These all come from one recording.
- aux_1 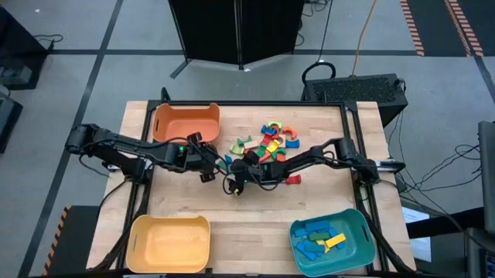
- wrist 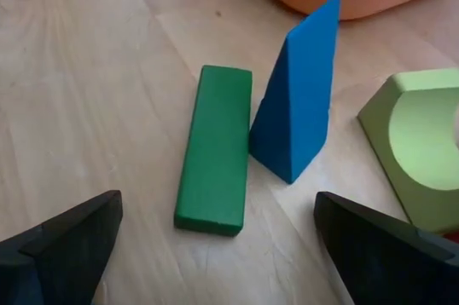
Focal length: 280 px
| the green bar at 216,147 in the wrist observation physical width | 23 mm. |
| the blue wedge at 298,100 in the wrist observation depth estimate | 92 mm. |
